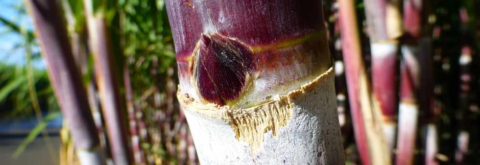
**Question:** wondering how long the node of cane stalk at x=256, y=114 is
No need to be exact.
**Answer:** around 34 millimeters

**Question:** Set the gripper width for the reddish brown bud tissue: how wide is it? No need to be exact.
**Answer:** around 14 millimeters

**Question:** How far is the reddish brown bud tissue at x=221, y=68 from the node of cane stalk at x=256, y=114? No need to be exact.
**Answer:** around 13 millimeters

